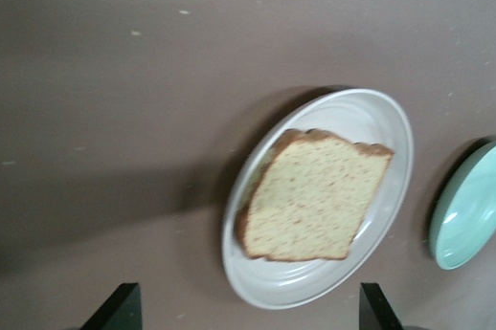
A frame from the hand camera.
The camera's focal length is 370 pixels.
Q: Quick check: is the plate located at (362, 115) more than 300 mm away from the fingertips on the gripper, as the crow flies?
A: nope
Q: Based on this camera view, which vertical direction (up or down) moves the gripper toward the slice located at (315, 189)?
A: up
Q: is the robot hand on the right or left of the slice located at (315, 189) in this shot?
A: left
